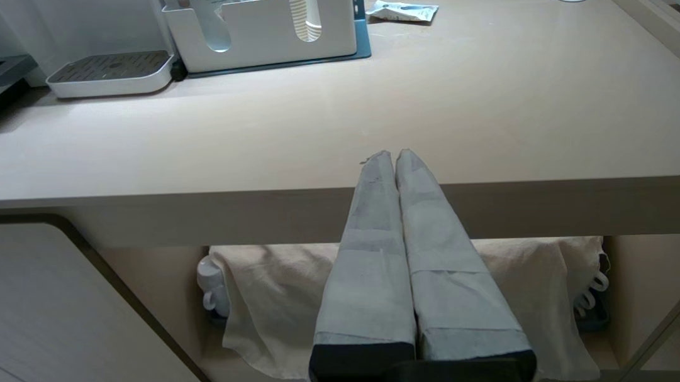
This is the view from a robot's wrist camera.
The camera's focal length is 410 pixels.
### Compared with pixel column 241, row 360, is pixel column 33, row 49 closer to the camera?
Yep

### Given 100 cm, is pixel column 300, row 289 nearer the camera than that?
Yep

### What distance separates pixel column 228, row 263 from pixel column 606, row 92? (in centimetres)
68

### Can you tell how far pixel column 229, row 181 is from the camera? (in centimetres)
48

